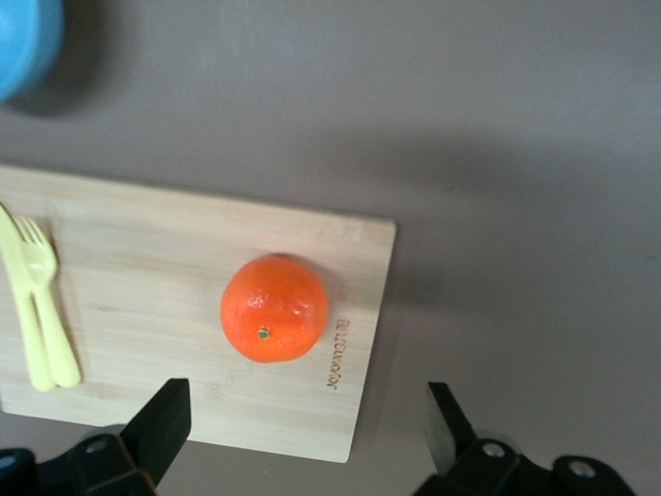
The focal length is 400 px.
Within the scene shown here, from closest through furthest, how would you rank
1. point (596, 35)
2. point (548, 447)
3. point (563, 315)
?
point (596, 35) → point (563, 315) → point (548, 447)

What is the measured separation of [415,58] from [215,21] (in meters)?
0.136

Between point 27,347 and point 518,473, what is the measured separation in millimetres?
391

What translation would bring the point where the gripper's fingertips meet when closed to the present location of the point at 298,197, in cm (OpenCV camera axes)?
(-1.6, -10.4, 13.9)

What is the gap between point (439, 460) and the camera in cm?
12.9

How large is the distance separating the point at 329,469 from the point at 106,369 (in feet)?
0.763

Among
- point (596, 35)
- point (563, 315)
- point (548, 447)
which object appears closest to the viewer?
point (596, 35)

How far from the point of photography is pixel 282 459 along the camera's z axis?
0.396 metres

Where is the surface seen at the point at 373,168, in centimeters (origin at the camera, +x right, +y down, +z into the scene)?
(2.9, -6.1, 29.4)

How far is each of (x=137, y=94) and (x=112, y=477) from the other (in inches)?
10.52

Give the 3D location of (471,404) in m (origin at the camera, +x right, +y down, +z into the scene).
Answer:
(0.127, 0.140, 0.366)

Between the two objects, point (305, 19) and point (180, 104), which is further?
point (180, 104)

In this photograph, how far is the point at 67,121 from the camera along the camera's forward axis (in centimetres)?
28.9

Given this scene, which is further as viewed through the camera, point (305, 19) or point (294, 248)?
point (294, 248)

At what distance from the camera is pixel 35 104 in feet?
0.936

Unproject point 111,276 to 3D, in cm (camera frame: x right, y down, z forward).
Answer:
(-17.8, 1.9, 31.8)

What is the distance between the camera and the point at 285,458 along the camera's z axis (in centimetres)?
39.6

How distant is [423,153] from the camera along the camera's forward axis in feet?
0.949

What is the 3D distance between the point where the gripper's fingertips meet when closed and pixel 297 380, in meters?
0.191

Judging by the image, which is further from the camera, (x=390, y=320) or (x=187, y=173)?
(x=390, y=320)

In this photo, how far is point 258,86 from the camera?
0.909ft

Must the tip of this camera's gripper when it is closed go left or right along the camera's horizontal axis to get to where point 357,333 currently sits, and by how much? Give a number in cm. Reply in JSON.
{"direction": "right", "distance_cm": 3.0}

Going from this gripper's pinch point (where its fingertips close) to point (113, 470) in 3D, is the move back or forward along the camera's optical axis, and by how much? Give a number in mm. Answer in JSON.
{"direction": "back", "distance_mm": 71}

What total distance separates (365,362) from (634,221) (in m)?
0.237

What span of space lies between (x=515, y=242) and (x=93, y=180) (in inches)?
12.70

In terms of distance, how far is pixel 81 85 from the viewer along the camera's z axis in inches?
11.03

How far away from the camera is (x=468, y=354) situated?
0.347 m
